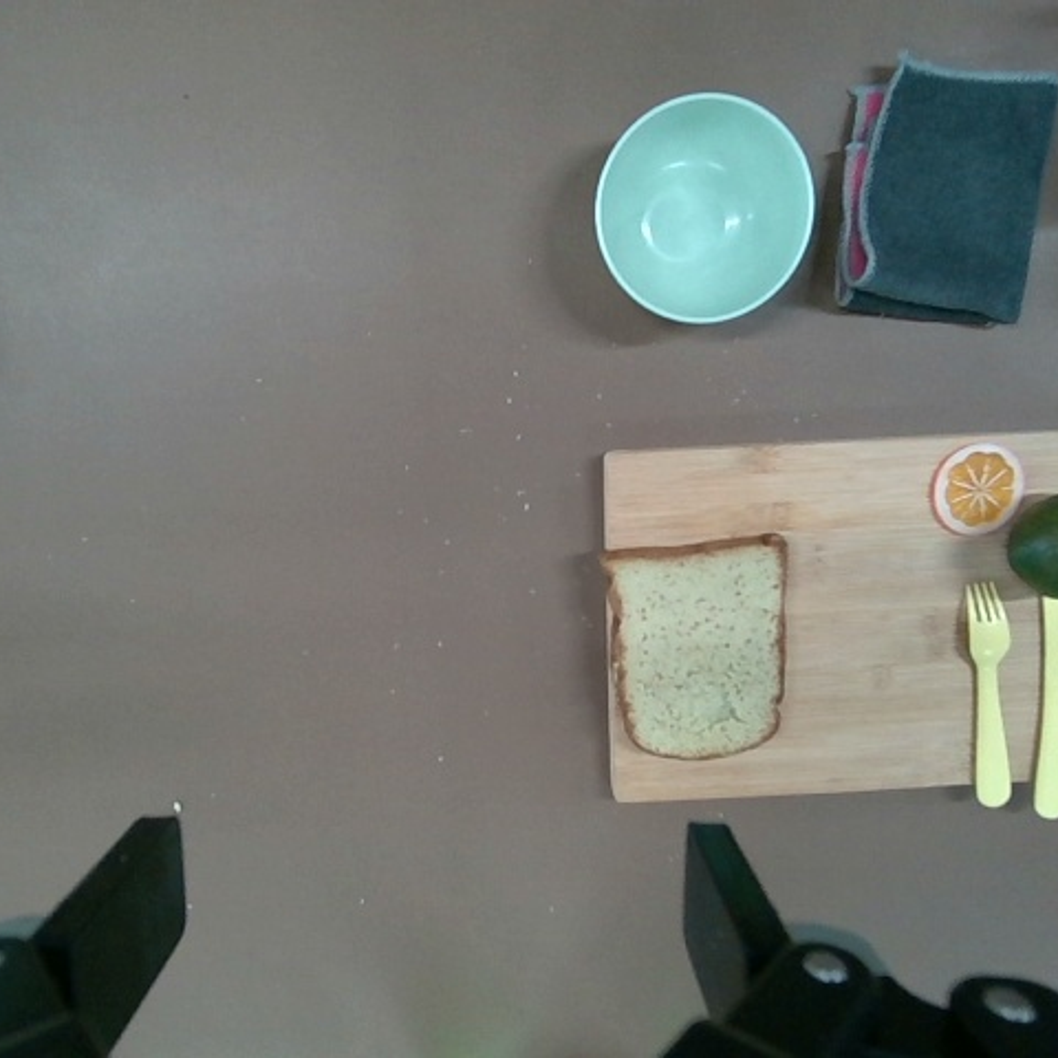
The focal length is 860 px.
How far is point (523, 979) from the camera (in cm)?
61.8
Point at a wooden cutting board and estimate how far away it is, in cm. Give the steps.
Pixel: (878, 695)
Edges: (861, 442), (878, 788)
Size in pixels = sqrt((878 - 861)**2 + (788 - 442)**2) = 346 px
Real size ~ 23.5 cm
Depth = focal length * real size / size in pixels = 860 * 23.5 / 346 = 58.4 cm
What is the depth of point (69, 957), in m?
0.112
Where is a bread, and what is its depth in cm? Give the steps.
Pixel: (697, 611)
Edges: (611, 657), (782, 642)
Size in pixels = sqrt((782 - 611)**2 + (657 - 642)**2) = 172 px
Real size ~ 10.8 cm
Depth = focal length * real size / size in pixels = 860 * 10.8 / 172 = 54.0 cm
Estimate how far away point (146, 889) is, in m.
0.134
